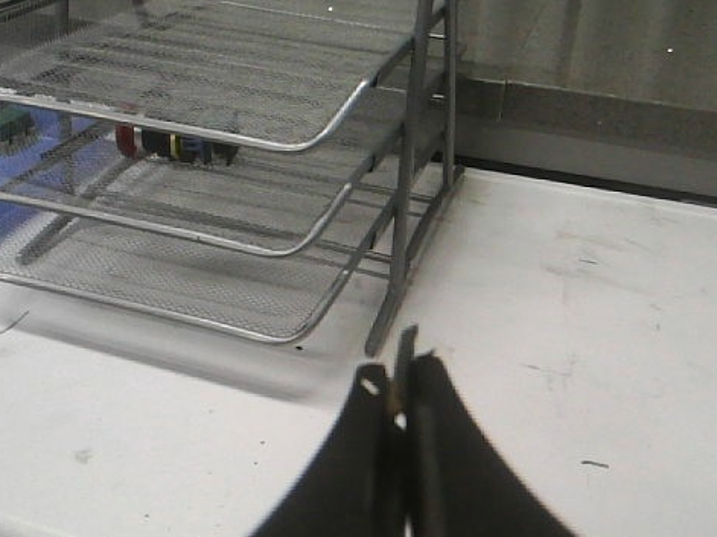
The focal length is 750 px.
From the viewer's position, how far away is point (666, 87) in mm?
675

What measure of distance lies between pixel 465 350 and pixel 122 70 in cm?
29.6

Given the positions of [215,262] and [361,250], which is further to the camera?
[215,262]

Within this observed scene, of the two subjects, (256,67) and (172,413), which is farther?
(256,67)

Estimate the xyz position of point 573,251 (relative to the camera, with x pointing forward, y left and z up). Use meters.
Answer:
(0.619, -0.179, 0.014)

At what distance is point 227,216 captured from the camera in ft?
2.049

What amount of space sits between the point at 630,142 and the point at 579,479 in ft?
1.183

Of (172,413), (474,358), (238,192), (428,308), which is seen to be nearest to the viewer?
(172,413)

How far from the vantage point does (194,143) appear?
0.510 m

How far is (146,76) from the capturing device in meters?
0.491

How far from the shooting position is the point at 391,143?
485mm

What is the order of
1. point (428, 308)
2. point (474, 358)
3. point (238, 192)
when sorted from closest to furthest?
point (474, 358)
point (428, 308)
point (238, 192)

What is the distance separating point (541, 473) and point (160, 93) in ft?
1.058

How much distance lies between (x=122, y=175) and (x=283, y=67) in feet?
0.738

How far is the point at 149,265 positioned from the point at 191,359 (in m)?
0.112

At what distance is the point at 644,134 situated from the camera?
661 millimetres

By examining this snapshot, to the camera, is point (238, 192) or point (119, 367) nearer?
point (119, 367)

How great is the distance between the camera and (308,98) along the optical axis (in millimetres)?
467

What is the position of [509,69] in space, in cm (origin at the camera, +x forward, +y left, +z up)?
(70.4, -14.5, 19.1)

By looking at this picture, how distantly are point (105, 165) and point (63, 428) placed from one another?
25.9cm

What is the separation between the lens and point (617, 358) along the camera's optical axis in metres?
0.513

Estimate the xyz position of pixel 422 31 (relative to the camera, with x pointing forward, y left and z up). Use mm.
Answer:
(475, -41, 154)

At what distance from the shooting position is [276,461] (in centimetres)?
43.4
